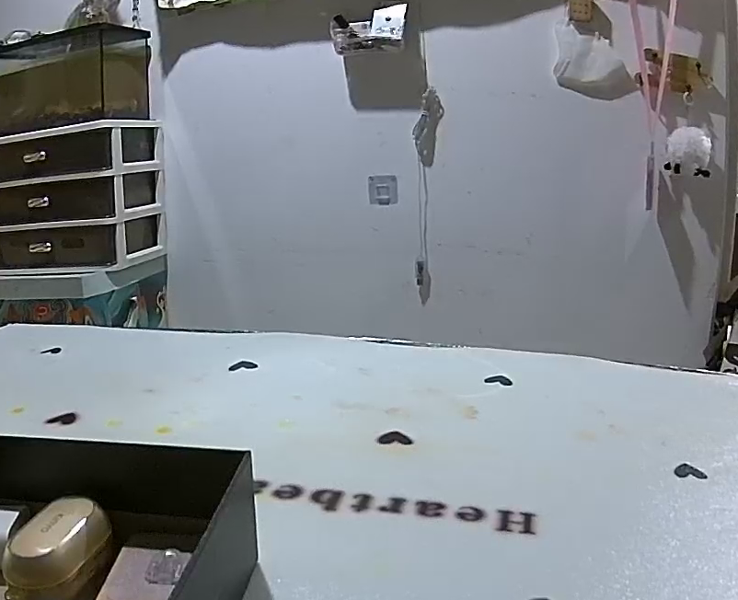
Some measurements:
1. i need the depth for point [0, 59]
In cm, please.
It's about 119.0 cm away.
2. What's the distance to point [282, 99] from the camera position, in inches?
Roughly 50.7 in.
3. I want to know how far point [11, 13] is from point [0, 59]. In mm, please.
Estimated: 249 mm.
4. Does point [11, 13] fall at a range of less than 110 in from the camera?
Yes
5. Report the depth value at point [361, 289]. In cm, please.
133.6 cm from the camera.
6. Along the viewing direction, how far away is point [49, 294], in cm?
Roughly 115.4 cm.
